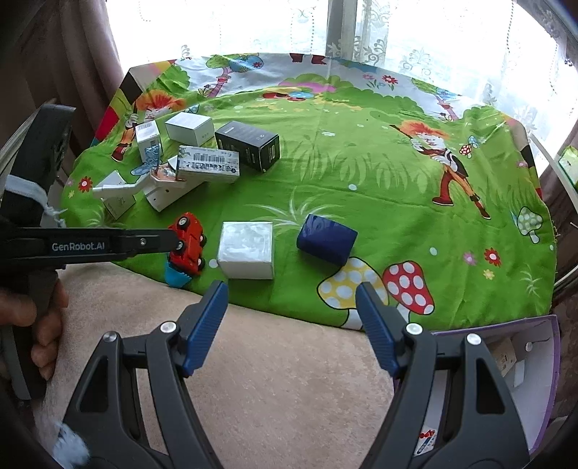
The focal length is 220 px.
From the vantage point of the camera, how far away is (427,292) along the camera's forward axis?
0.179m

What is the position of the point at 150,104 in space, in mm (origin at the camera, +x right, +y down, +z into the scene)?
(-319, -271, 375)

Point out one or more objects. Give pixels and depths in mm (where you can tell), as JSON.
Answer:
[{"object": "black box", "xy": [249, 144], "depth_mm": 247}, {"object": "barcode box", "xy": [210, 163], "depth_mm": 227}, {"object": "truck", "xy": [188, 241], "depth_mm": 180}, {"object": "white cube", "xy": [247, 249], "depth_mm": 170}, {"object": "dark blue box", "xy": [326, 241], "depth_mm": 189}, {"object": "purple-walled box", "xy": [554, 360]}]

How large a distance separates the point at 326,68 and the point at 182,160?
0.488m

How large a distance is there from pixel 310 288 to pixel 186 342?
0.131 metres

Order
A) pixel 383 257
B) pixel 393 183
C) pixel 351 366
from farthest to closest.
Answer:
pixel 393 183, pixel 383 257, pixel 351 366

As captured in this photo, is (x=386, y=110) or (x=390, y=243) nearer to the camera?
(x=390, y=243)

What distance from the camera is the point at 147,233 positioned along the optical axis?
0.465 ft

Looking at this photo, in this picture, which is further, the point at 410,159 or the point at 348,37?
the point at 348,37

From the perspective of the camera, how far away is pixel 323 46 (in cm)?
47.6

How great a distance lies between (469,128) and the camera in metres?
0.324

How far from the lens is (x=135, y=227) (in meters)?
0.221

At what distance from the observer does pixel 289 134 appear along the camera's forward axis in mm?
328

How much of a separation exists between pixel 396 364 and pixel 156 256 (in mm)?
224

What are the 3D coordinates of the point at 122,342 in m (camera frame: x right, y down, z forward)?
(-0.068, 0.047, 0.060)

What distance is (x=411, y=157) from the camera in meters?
0.303

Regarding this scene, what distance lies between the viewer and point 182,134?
30.4cm

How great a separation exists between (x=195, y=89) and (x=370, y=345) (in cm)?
60.3
